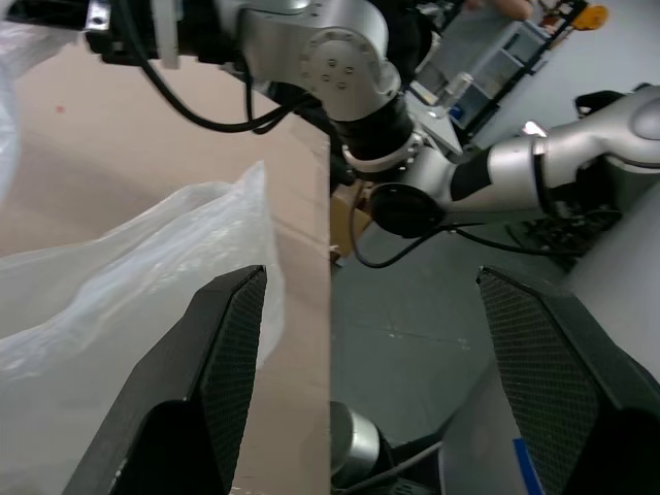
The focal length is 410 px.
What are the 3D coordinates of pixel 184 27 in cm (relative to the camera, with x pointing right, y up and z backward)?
(-8.3, 12.5, -22.9)

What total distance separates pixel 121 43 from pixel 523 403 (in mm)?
250

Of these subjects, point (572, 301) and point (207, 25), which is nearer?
point (572, 301)

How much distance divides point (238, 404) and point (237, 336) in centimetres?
1.3

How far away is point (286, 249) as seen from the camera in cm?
37.3

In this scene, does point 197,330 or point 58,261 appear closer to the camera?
point 197,330

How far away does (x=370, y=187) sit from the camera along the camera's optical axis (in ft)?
1.179

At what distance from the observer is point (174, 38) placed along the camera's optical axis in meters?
0.229

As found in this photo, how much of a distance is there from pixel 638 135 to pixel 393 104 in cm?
15.5

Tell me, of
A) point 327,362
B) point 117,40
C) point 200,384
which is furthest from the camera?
point 327,362

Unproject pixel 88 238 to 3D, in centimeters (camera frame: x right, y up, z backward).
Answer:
(-15.0, 0.6, -25.1)

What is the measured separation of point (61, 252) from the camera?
0.233 meters

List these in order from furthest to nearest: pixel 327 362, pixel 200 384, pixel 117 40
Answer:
pixel 327 362, pixel 117 40, pixel 200 384

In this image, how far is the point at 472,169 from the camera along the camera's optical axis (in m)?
0.331

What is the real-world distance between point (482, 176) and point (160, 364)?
0.308 metres

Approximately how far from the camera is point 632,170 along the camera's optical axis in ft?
0.846

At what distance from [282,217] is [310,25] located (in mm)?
204

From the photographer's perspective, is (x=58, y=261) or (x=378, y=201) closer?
(x=58, y=261)

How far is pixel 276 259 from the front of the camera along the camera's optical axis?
13.90 inches

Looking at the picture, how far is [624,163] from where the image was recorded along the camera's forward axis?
0.858 ft

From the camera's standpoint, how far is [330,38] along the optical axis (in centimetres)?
23.3

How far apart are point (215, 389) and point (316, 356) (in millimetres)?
250

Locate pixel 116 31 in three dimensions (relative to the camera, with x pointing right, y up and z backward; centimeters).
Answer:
(-11.3, 11.5, -21.3)
